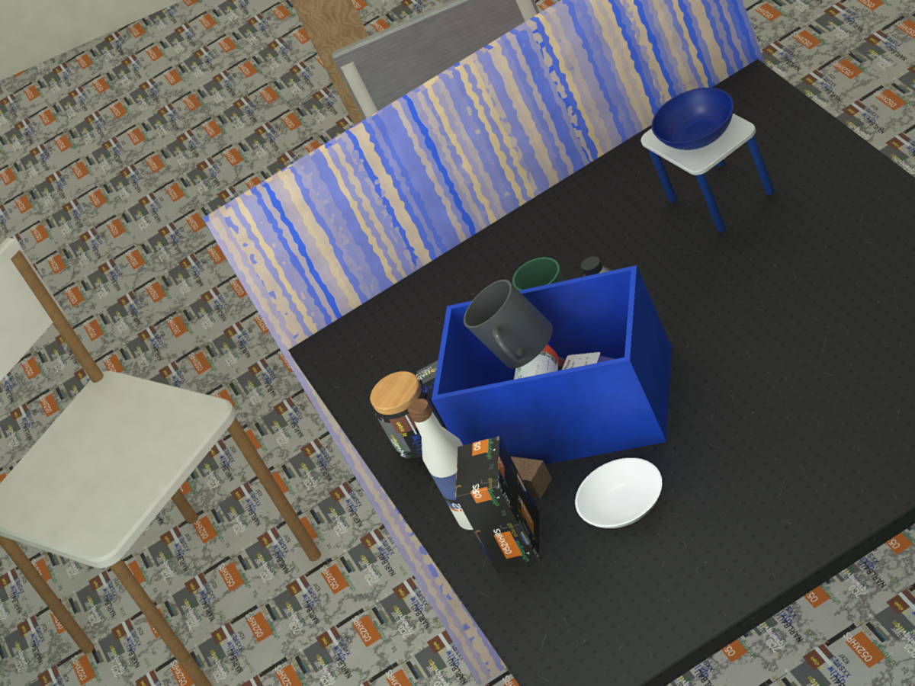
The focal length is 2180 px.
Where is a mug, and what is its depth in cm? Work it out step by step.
Pixel: (508, 324)
Opposite edges: (486, 346), (529, 302)
Apparent span = sqrt((529 - 486)^2 + (346 - 302)^2) = 62 px
Physical span: about 8.9 cm
Distance from the camera = focal length * physical span / apparent span = 2180 * 8.9 / 62 = 312.9 cm
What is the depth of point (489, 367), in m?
3.35
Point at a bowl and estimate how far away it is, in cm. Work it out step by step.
Pixel: (618, 493)
Opposite edges: (579, 513), (659, 473)
Apparent span = sqrt((659 - 579)^2 + (513 - 473)^2) = 89 px
Physical span: about 12.6 cm
Distance from the camera = focal length * physical span / apparent span = 2180 * 12.6 / 89 = 308.6 cm
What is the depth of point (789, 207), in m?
3.43
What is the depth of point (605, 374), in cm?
307.2
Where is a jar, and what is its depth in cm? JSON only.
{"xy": [396, 413], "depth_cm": 326.3}
